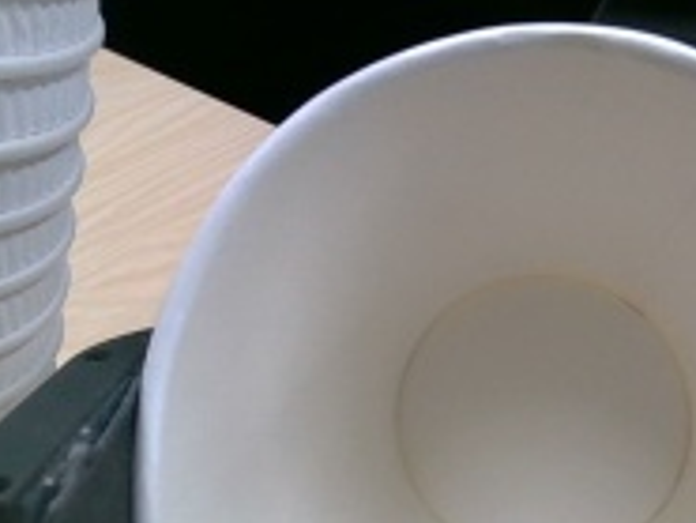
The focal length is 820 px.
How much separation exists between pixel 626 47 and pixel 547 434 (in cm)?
6.1

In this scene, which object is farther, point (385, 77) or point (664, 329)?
point (664, 329)

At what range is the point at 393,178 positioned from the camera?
0.295 feet

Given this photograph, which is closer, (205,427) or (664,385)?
(205,427)

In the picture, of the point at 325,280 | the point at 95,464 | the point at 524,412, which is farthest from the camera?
the point at 524,412

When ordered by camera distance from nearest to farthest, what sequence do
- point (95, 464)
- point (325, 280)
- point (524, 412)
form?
point (95, 464) → point (325, 280) → point (524, 412)

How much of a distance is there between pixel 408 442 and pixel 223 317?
0.161 feet

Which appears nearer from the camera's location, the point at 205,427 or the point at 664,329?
the point at 205,427

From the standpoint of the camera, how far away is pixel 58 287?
7.32 inches

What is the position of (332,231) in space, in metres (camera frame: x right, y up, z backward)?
(-0.001, 0.003, -0.091)

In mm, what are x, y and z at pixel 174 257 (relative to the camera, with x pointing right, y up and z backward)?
(-81, 1, -398)

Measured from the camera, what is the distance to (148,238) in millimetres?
408

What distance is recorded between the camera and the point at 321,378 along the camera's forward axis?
3.99 inches

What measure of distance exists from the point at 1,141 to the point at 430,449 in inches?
3.59

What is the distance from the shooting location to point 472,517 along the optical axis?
12.1 centimetres

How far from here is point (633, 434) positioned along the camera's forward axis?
11.2 cm

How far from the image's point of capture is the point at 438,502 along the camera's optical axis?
0.123 metres

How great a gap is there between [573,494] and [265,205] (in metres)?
0.066

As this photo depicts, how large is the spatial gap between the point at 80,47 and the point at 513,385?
0.100 metres

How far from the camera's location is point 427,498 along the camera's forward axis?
123 mm

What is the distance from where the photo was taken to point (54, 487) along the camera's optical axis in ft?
0.221

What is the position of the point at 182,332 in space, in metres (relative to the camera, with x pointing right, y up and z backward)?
(-0.016, -0.007, -0.080)

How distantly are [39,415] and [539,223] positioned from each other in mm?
60
